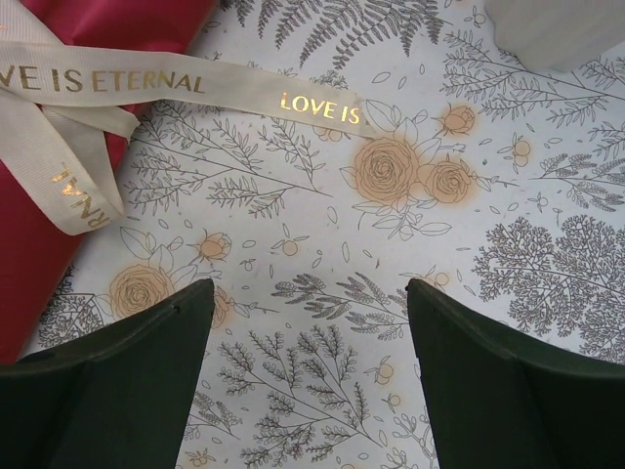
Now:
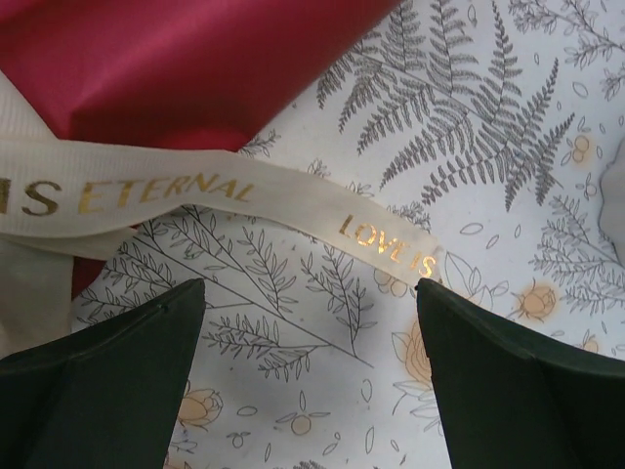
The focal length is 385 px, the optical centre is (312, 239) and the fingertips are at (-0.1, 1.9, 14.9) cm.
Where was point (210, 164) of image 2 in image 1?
[161, 61]
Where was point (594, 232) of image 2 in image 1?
[493, 51]
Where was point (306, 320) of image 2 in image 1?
[273, 172]
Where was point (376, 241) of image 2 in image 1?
[309, 107]
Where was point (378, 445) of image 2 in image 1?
[353, 254]
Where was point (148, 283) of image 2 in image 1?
[164, 170]
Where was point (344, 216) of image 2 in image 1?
[280, 94]
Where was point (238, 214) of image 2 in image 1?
[203, 106]
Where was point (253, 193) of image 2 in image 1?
[204, 85]
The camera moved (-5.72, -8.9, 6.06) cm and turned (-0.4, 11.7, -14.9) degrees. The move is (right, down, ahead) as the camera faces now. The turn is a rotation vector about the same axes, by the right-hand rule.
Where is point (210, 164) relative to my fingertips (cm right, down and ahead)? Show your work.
Same point in image 1: (161, 61)
Lens distortion: small
Without the rotation = (161, 61) rotated by (0.4, -11.7, 14.9) degrees = (121, -7)
Shift in y = -7 − 164 = -171 px
Pixels from centre = -7 − 239 = -246 px
Depth = (focal length × move down − pixels from centre × move ahead) ÷ shift = (385 × (-8.9) − (-246) × 6.06) ÷ (-171) = (-3426.5 − (-1490.76)) ÷ (-171) = -1935.74 ÷ (-171) = 11.3 cm
Right of the camera = (x − centre x) × depth ÷ focal length = (210 − 312) × 11.3 ÷ 385 = -3.0 cm
Down from the camera = (y − centre y) × depth ÷ focal length = (164 − 239) × 11.3 ÷ 385 = -2.2 cm
From the fingertips = (right, down, depth) − fingertips = (-3.0, -2.2, 11.3) − (-0.1, 1.9, 14.9) = (-2.9, -4.1, -3.6) cm
Is that point where the fingertips would close? no
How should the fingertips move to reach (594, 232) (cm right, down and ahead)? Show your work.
Same point in image 1: (493, 51)
Lens distortion: small
Without the rotation = (493, 51) rotated by (0.4, -11.7, 14.9) degrees = (444, 102)
Shift in x = 444 − 594 = -150 px
Pixels from centre = 444 − 312 = 132 px
Depth = (focal length × move right − pixels from centre × move ahead) ÷ shift = (385 × (-5.72) − 132 × 6.06) ÷ (-150) = (-2202.2 − 799.92) ÷ (-150) = -3002.12 ÷ (-150) = 20.0 cm
Right of the camera ≈ 14.8 cm
Down from the camera ≈ -0.4 cm
From the fingertips = (right, down, depth) − fingertips = (14.8, -0.4, 20.0) − (-0.1, 1.9, 14.9) = (14.9, -2.3, 5.1) cm
Is that point where the fingertips would close? no
